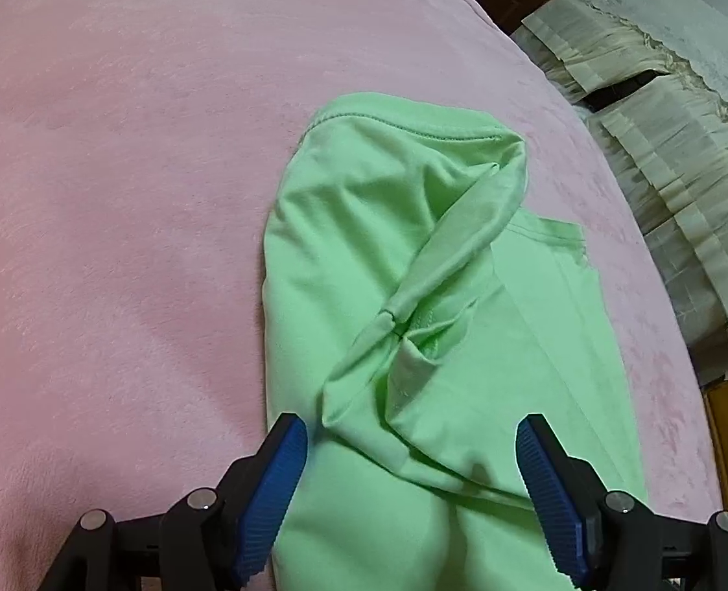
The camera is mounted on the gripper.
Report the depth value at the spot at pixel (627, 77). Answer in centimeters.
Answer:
It's roughly 88.6 centimeters from the lens.
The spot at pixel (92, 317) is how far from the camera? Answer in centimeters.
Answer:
12.5 centimeters, roughly.
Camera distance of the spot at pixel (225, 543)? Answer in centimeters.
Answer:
Estimated at 6.4 centimeters.
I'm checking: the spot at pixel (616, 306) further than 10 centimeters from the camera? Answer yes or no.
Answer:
yes
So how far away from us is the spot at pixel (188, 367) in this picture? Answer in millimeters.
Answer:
134 millimeters from the camera.
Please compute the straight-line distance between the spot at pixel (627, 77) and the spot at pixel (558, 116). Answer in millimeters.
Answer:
Around 784 millimeters.
